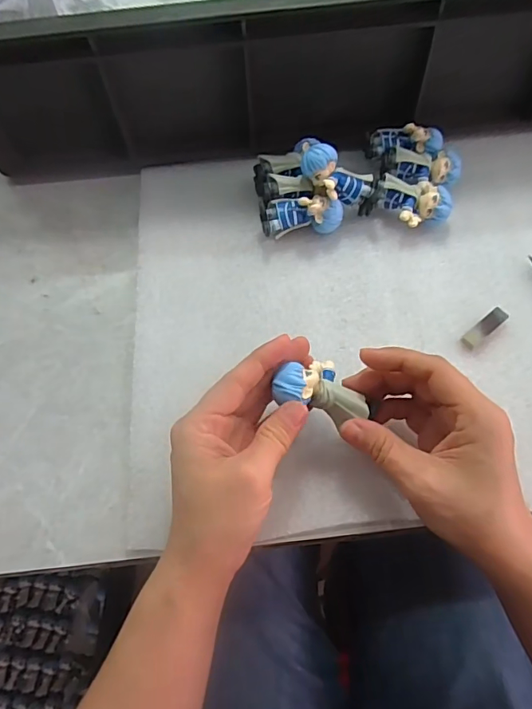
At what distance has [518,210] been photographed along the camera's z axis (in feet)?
1.26

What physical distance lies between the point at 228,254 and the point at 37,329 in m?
0.15

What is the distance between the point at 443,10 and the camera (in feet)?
1.08

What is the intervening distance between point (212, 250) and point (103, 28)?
0.16 metres

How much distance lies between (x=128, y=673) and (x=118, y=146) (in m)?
0.37

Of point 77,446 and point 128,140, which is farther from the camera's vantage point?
point 128,140

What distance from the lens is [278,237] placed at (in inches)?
14.99

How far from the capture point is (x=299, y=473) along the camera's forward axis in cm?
29.3

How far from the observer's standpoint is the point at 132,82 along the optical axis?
0.36 m

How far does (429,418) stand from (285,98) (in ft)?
0.94

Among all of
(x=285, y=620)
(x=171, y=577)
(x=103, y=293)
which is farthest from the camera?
(x=285, y=620)

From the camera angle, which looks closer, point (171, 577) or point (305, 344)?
point (171, 577)

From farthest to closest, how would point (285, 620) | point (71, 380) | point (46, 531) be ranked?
point (285, 620)
point (71, 380)
point (46, 531)

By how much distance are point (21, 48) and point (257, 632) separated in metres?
0.48

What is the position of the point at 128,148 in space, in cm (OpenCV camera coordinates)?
(-11.5, -17.1, 40.0)

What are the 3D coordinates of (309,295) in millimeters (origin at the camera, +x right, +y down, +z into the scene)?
(32, -44, 358)

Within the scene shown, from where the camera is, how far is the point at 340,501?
0.28 meters

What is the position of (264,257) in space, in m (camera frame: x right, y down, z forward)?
(-0.001, -0.076, 0.375)

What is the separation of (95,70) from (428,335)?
0.30m

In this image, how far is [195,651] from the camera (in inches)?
9.60

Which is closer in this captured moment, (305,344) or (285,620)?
(305,344)

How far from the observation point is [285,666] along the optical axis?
1.314ft

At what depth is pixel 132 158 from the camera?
1.337 feet
